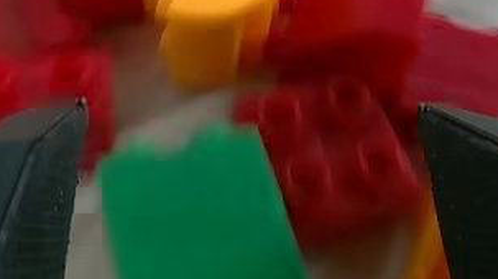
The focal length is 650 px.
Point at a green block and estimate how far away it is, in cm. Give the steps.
Location: (204, 253)
Edges: (116, 270), (292, 229)
Apparent span = √((292 - 116)² + (270 - 229)²) = 181 px
Real span ≈ 3.1 cm
Distance from the camera = focal length · real span / apparent span = 650 · 3.1 / 181 = 11.1 cm
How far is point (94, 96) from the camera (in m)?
0.138
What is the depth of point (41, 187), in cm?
7.7
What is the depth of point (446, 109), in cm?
10.3
